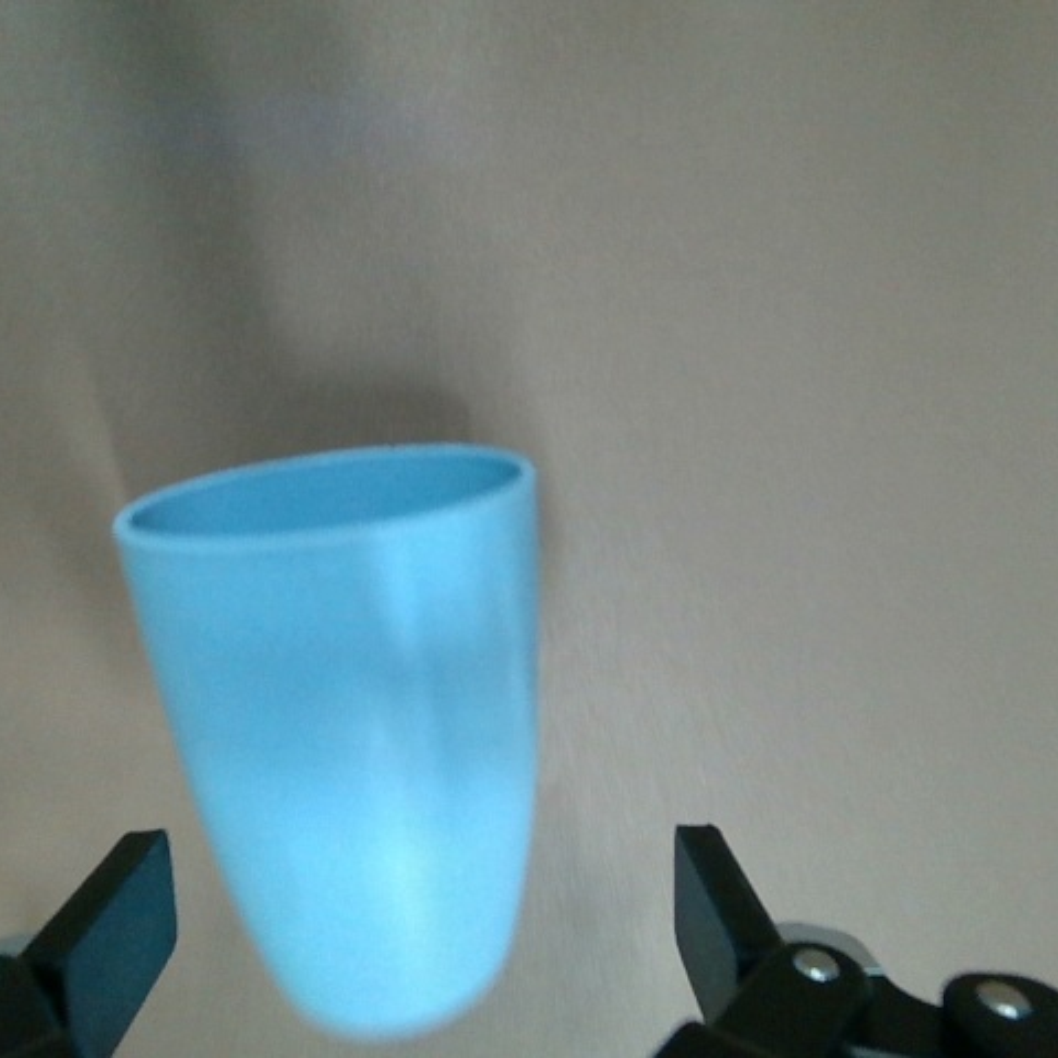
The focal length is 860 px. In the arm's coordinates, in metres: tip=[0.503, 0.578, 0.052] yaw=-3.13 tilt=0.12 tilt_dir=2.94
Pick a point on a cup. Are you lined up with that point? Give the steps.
Cup: pixel (336, 605)
Spot straight below the gripper: (425, 842)
Gap right in the picture ≈ -0.014 m
Gap up in the picture ≈ 0.049 m
Picture right, in the arm's axes = (cos(yaw), sin(yaw)) = (cos(-3.13), sin(-3.13)) = (-1.000, -0.012)
Picture up, in the arm's axes = (-sin(yaw), cos(yaw)) = (0.012, -1.000)
Move = gap right * picture right + gap up * picture up = -0.014 * (-1.000, -0.012) + 0.049 * (0.012, -1.000) = (0.015, -0.049) m
Target = tip + move = (0.503, 0.578) + (0.015, -0.049) = (0.518, 0.529) m
Length of the move = sqrt(0.015^2 + (-0.049)^2) = 0.051 m
Lined up (within 0.02 m)? 0.051 >= 0.02, so no
